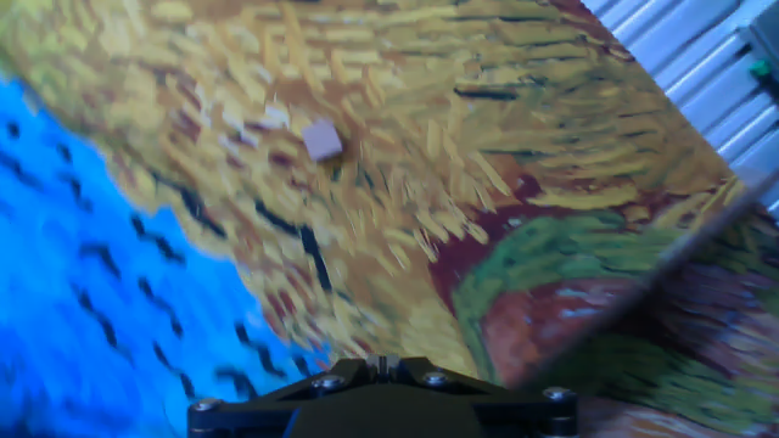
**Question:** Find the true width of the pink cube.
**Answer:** 30 mm

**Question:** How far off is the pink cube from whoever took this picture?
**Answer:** 499 mm

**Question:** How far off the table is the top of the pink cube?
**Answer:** 29 mm

